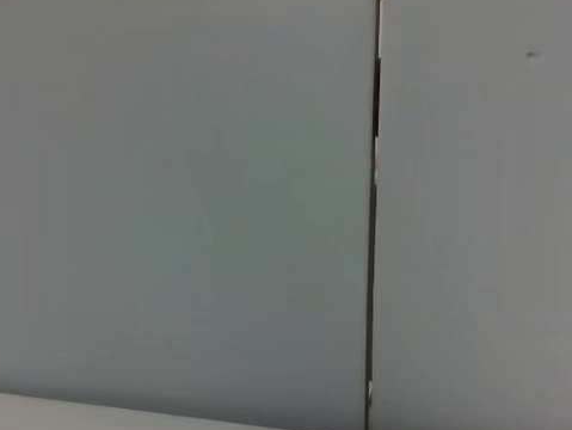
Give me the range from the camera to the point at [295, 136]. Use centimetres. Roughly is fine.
40
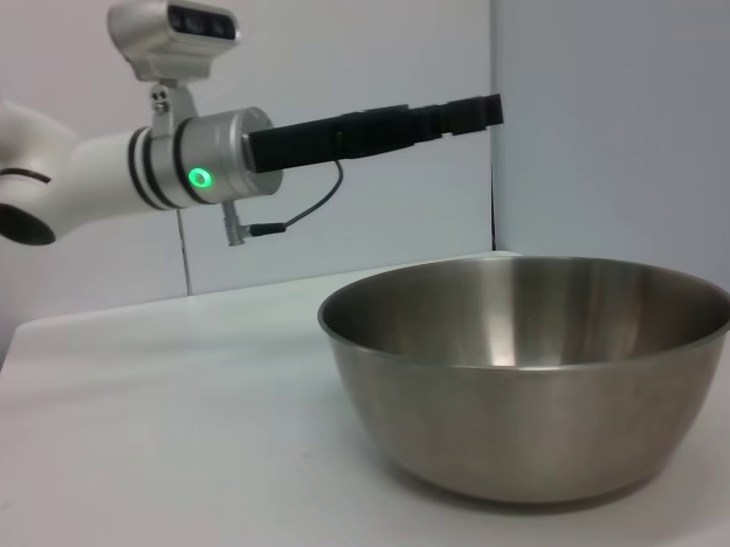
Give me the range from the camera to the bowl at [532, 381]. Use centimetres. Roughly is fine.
32
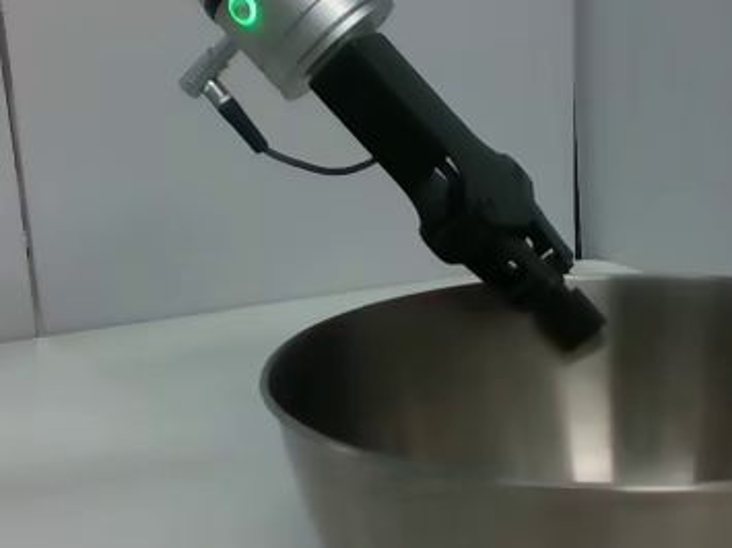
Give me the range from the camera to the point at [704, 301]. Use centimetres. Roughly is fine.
50
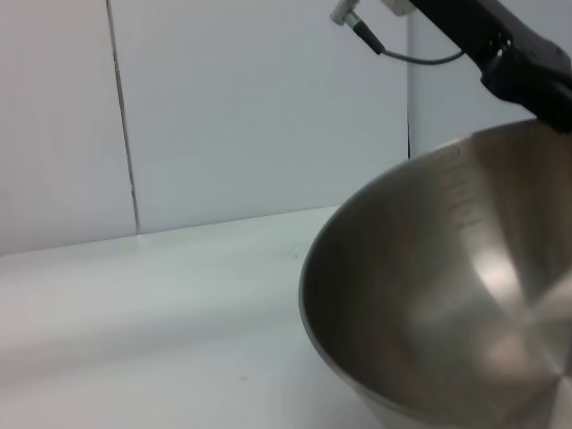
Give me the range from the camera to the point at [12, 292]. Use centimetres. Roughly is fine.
67
